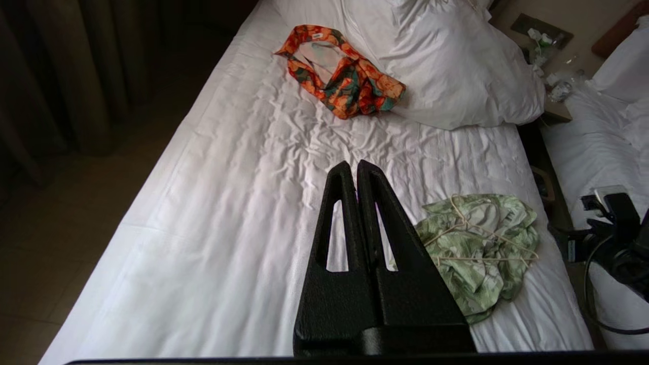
### From the camera's point of view, which is nearer: the small orange garment or the pillow at (620,79)?
The small orange garment is nearer the lens.

### Quick check: the small orange garment wider than 2 feet?
No

### Distance of the pillow at (620,79) relative to the small orange garment at (357,90)? Use feet.
Best guess: 5.6 feet.

